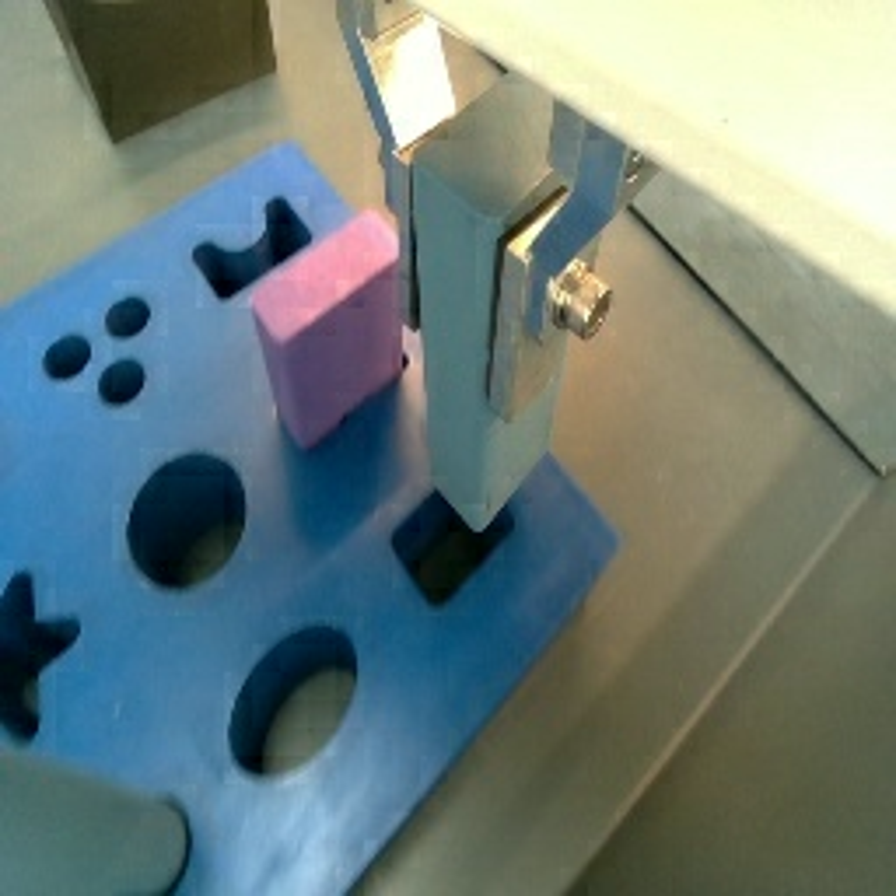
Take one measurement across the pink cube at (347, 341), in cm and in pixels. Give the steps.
Actual span: about 5.4 cm
Opposite edges: (293, 264), (380, 387)
Span in the image = sqrt((380 - 293)^2 + (387 - 264)^2) = 151 px
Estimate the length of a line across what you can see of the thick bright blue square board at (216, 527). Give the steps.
Actual span: about 22.8 cm
Opposite edges: (28, 297), (429, 787)
Span in the image = sqrt((429 - 28)^2 + (787 - 297)^2) = 633 px
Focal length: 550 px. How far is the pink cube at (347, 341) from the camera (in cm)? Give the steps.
Distance = focal length * actual span / span in the image = 550 * 5.4 / 151 = 19.7 cm
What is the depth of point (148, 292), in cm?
24.3
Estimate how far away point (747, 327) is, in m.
0.32
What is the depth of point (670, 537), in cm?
26.8
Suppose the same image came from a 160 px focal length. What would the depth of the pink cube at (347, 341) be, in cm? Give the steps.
Distance = focal length * actual span / span in the image = 160 * 5.4 / 151 = 5.7 cm
